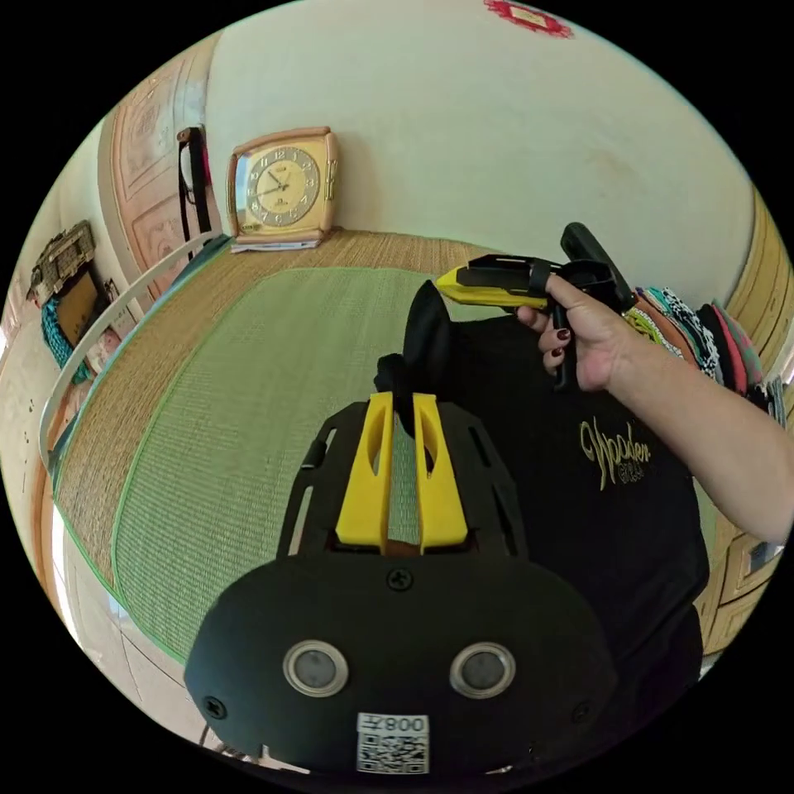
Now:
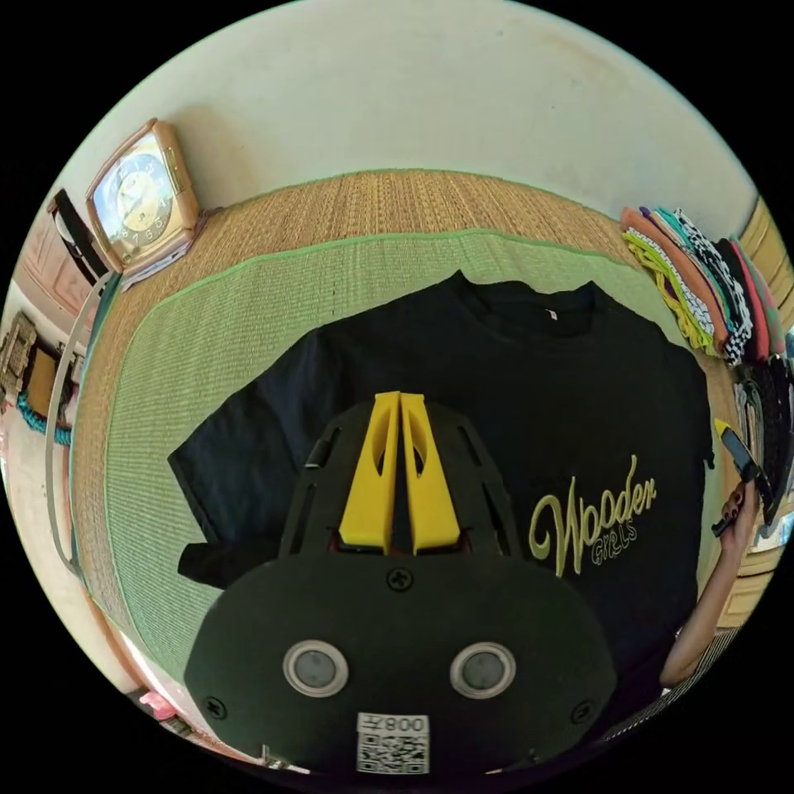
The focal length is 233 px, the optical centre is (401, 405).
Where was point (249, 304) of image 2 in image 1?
[395, 290]
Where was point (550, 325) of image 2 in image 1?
hidden
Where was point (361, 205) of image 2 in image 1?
[456, 262]
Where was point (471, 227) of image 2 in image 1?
hidden
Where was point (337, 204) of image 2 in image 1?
[442, 257]
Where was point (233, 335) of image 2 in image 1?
[385, 301]
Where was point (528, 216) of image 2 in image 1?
hidden
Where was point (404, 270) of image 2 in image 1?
hidden
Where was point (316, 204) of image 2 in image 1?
[426, 252]
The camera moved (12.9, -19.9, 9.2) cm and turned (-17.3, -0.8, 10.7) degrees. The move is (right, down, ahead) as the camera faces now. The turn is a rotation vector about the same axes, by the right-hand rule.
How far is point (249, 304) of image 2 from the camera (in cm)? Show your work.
Match in image 1: (395, 290)
Lens distortion: too large to triangulate
Depth by eye ≈ 23.3 cm
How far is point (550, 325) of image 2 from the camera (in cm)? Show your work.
Match in image 1: hidden, so can't triangulate
Depth by eye ≈ 21.9 cm
